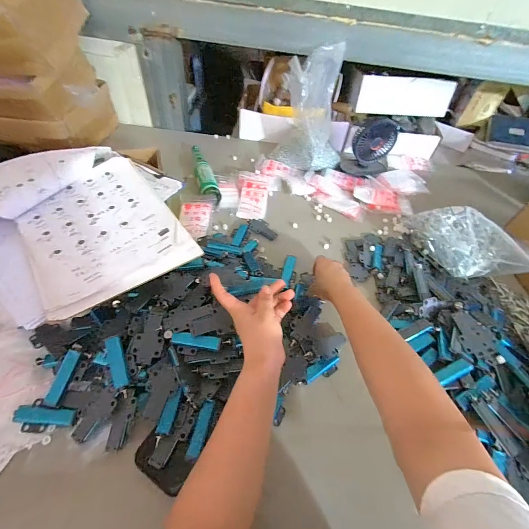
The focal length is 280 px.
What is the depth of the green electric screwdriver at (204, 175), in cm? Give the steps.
Opposite edges: (193, 146), (218, 205)
Actual size across the view ≈ 17.4 cm
Apparent size = √((218 - 193)² + (205 - 146)²) = 64 px
Distance from the camera = focal length · actual size / apparent size = 280 · 17.4 / 64 = 76.1 cm
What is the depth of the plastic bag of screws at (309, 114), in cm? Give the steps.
Opposite edges: (321, 46), (314, 171)
Actual size across the view ≈ 33.7 cm
Apparent size = √((321 - 314)² + (171 - 46)²) = 125 px
Distance from the camera = focal length · actual size / apparent size = 280 · 33.7 / 125 = 75.5 cm
